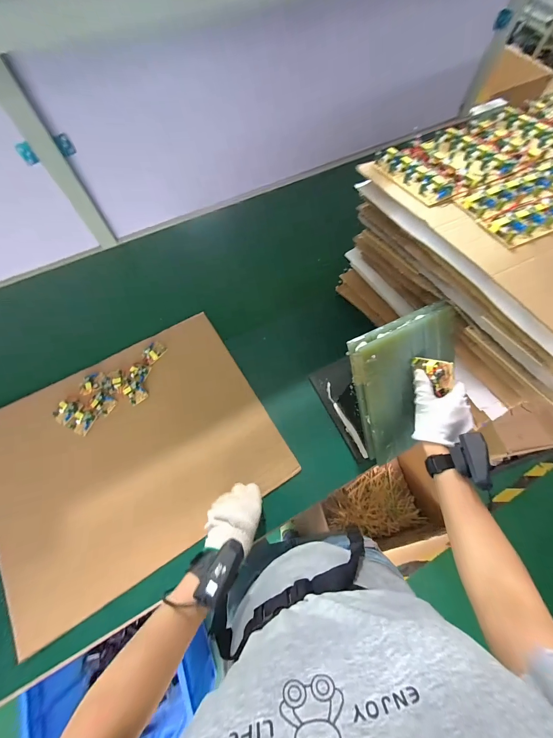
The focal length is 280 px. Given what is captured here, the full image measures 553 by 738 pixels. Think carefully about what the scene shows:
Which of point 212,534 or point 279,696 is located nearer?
point 279,696

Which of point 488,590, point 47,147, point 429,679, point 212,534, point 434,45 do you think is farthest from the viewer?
point 434,45

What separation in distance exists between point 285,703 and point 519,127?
0.802m

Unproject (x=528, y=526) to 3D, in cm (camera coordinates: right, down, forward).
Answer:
(111.0, 68.9, 123.9)

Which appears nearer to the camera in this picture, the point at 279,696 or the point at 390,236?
the point at 279,696

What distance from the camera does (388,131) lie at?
105.3cm

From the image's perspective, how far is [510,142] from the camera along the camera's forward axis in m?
0.454

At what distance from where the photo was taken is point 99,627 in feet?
1.471

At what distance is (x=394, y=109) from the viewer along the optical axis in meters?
1.006

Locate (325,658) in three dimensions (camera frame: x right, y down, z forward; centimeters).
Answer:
(3.8, 22.5, 22.0)

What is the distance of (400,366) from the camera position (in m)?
0.446

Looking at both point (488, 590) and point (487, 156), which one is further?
point (487, 156)

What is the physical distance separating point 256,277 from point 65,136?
48.6 cm

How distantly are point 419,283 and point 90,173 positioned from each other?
744mm

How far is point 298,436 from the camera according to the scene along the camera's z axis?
599 millimetres

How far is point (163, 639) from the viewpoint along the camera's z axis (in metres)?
0.303

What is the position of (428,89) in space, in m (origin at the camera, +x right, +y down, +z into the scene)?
(0.507, -0.932, 0.943)

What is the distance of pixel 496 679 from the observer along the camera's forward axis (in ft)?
0.612

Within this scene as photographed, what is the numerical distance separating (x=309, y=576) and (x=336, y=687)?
6.36 inches

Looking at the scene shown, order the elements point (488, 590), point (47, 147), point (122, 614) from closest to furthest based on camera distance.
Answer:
1. point (488, 590)
2. point (122, 614)
3. point (47, 147)

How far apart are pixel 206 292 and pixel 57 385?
406mm

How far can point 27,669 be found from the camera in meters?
0.416

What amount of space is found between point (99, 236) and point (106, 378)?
0.391 m
